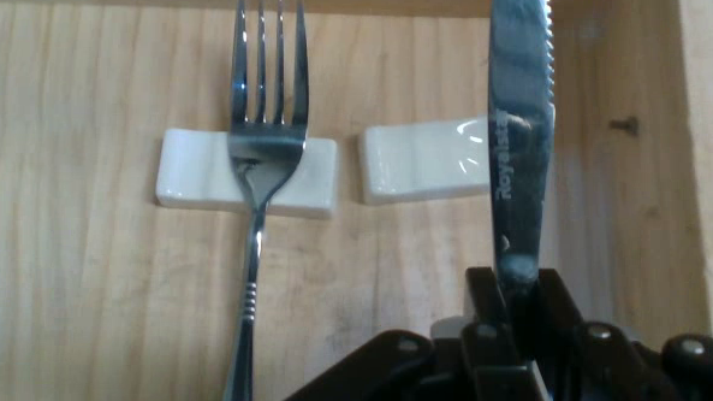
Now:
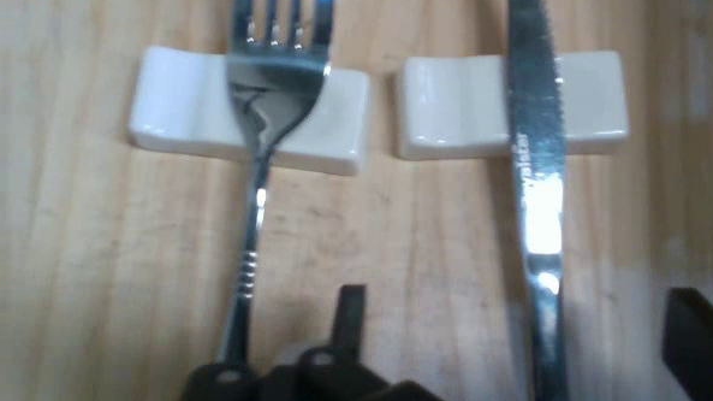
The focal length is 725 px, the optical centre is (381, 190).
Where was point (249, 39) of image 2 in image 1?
[245, 120]
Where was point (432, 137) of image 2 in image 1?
[388, 187]
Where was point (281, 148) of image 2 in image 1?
[273, 202]
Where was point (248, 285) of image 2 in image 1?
[251, 309]
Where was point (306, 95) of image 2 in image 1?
[289, 162]
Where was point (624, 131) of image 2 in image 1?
hidden
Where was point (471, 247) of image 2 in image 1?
[423, 271]
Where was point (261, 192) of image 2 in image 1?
[259, 235]
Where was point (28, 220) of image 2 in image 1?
[78, 268]
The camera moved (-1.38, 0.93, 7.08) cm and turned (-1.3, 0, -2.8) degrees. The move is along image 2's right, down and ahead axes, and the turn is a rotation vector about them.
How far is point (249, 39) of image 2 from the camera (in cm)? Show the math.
Match in image 1: (245, 120)
Lens distortion: small
Corrected for the turn = (245, 120) rotated by (1.3, 0, 2.8) degrees = (249, 97)
Shift in y = 97 - 39 = 58 px
Pixels from centre = 97 - 190 = -93 px
Depth = (focal length × move down - pixels from centre × move ahead) / shift = (725 × 0.93 - (-93) × 7.08) / 58 = (674.25 - (-658.44)) / 58 = 1332.69 / 58 = 23.0 cm
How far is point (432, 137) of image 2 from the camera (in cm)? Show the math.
Match in image 1: (388, 187)
Lens distortion: small
Corrected for the turn = (388, 187) rotated by (1.3, 0, 2.8) degrees = (389, 171)
Shift in x = 389 - 432 = -43 px
Pixels from centre = 389 - 381 = 8 px
Depth = (focal length × move right - pixels from centre × move ahead) / shift = (725 × (-1.38) - 8 × 7.08) / (-43) = (-1000.5 - 56.64) / (-43) = -1057.14 / (-43) = 24.6 cm
